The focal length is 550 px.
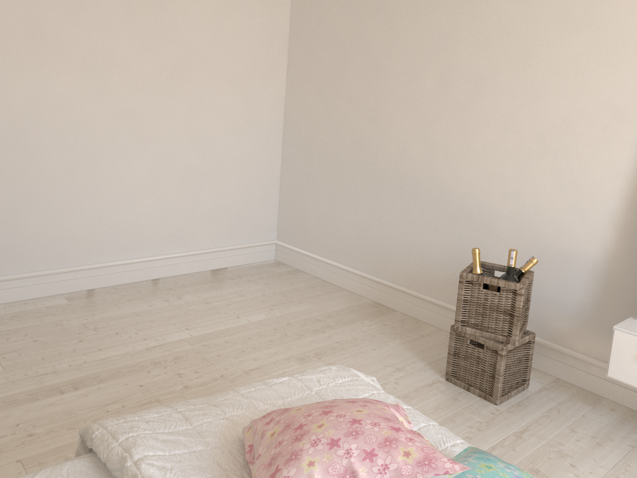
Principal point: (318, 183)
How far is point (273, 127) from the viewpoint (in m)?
4.16

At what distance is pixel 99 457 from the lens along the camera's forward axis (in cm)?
111

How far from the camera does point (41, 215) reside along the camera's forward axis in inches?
125

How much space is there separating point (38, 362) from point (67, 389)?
0.31 meters

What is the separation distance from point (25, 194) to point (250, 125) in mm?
1558

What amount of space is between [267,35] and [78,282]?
83.2 inches

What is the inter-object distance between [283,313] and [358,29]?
1869mm

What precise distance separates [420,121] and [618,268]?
1316 mm

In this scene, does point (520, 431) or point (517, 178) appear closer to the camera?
point (520, 431)

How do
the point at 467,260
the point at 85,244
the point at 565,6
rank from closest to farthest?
the point at 565,6 → the point at 467,260 → the point at 85,244

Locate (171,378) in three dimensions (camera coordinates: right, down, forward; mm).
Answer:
(-642, 850, 2395)

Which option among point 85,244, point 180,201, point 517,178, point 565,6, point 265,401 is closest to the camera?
point 265,401

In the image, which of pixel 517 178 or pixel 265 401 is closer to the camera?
pixel 265 401

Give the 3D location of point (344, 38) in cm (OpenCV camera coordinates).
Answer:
(18, -98, 369)

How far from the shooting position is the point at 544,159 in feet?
8.81

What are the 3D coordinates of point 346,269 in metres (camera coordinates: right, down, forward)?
(0.19, 0.59, 3.73)

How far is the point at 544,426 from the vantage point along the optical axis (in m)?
2.23

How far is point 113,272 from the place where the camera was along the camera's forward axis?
3492 millimetres

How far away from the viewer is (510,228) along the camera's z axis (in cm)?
283

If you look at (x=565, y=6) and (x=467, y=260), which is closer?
(x=565, y=6)

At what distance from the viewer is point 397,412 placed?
43.2 inches

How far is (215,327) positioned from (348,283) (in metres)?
1.08

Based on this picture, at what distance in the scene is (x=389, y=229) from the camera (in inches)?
136
